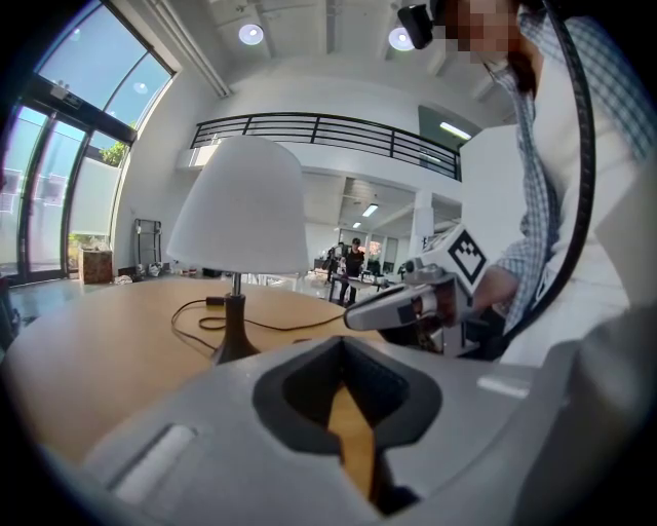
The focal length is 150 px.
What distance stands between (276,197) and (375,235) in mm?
4794

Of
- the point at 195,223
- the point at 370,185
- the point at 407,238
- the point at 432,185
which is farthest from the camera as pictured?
the point at 407,238

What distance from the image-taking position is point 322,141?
92.33 inches

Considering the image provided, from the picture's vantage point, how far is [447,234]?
7.19 inches

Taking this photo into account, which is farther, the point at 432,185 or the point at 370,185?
the point at 370,185

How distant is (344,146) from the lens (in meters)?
2.347

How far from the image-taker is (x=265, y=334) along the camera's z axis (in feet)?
1.065

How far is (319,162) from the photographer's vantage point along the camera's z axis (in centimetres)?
227.2

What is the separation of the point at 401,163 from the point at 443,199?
1.034 metres

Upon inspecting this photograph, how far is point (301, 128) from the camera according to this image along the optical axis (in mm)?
2303

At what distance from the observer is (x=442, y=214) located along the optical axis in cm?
317.5

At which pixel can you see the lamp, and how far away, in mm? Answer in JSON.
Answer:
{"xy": [238, 211], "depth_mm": 141}

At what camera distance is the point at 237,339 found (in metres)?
0.209

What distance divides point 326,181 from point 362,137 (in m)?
1.113

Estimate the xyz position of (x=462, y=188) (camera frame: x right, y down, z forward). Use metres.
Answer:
(2.370, -1.345, 2.185)

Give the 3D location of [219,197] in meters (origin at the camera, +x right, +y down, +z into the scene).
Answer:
(-0.119, -0.067, 0.133)

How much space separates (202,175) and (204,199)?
39 millimetres

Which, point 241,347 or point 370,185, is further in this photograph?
point 370,185
